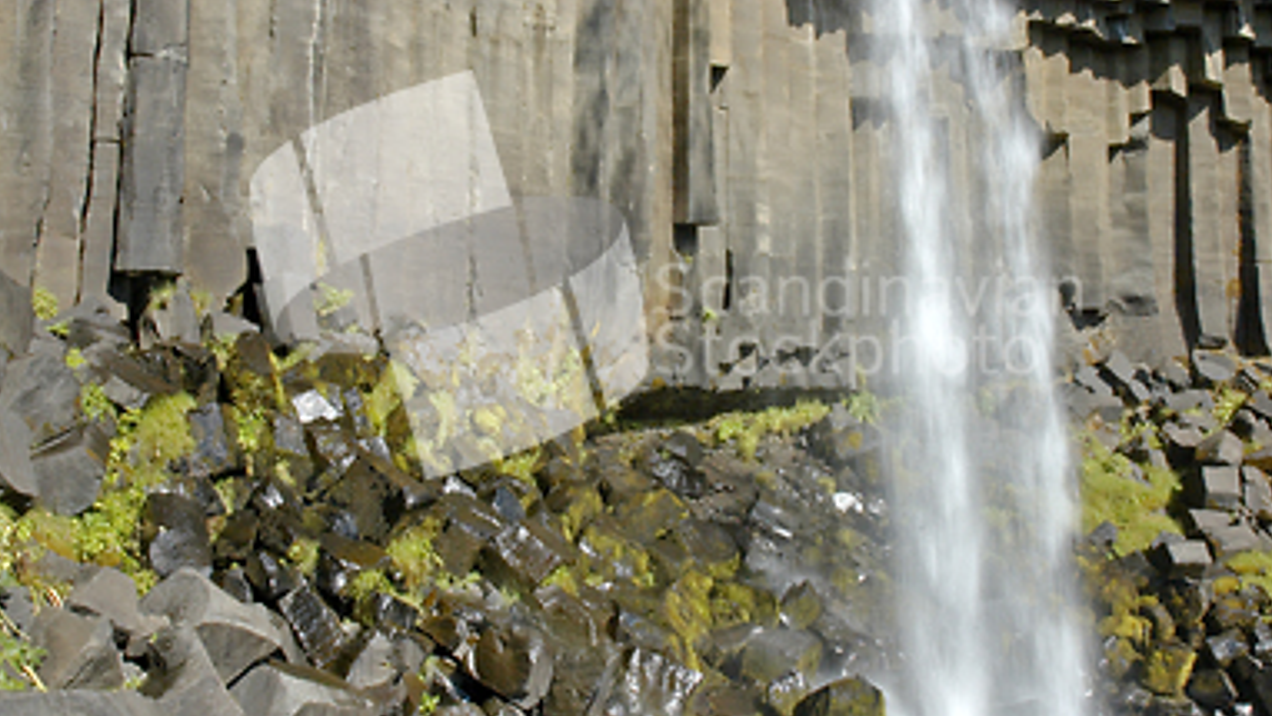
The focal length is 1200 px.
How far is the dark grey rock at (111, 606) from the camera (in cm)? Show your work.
Edges: (77, 578), (166, 627)
Real span: about 39.8 cm
Apparent span = sqrt((166 - 77)^2 + (627 - 578)^2) = 102 px
Depth = focal length * real span / apparent span = 1200 * 39.8 / 102 = 468.2 cm
